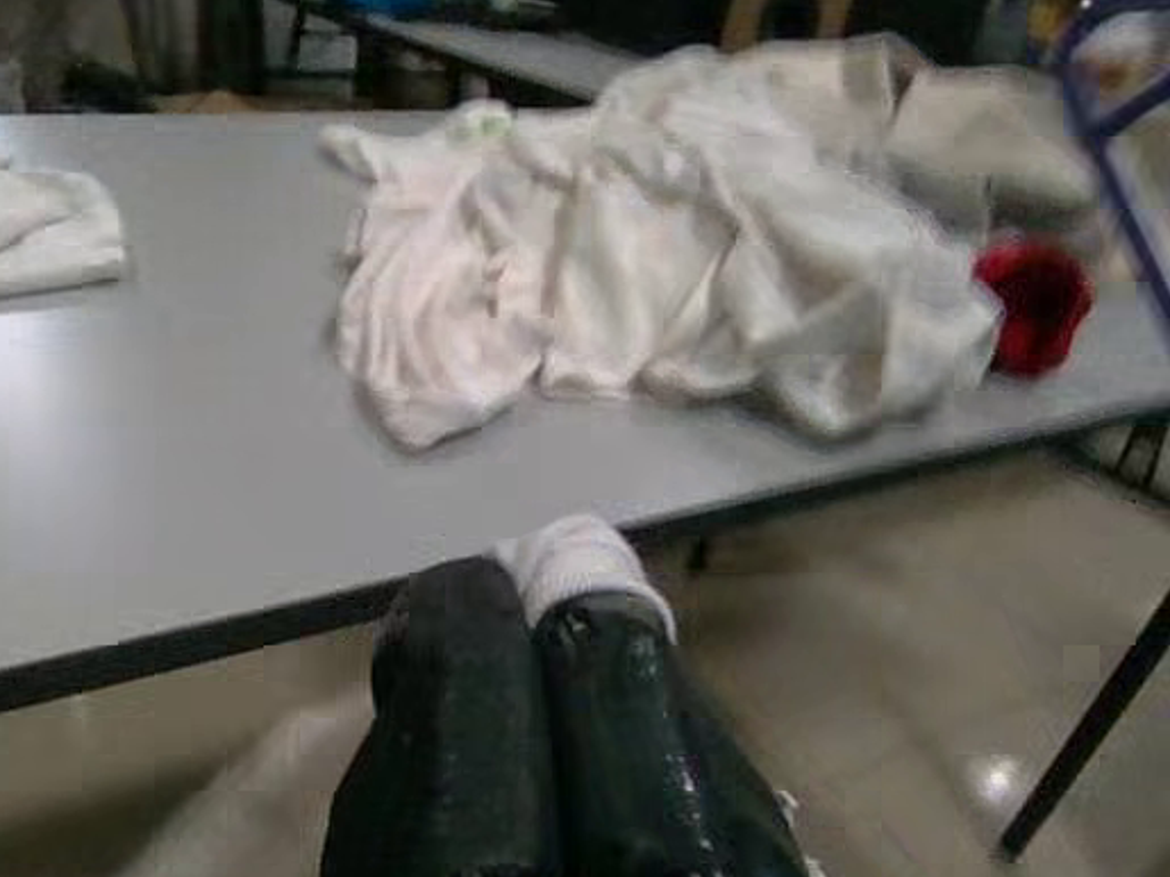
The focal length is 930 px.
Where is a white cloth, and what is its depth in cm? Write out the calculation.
Pixel: (689, 239)
Endpoints: (354, 273), (940, 229)
Size in the image = sqrt((940 - 354)^2 + (273 - 229)^2) = 588 px
Real size: about 28.4 cm
Distance = focal length * real size / size in the image = 930 * 28.4 / 588 = 44.9 cm
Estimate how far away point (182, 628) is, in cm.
29.0
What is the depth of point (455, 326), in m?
0.459
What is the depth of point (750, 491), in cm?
38.6
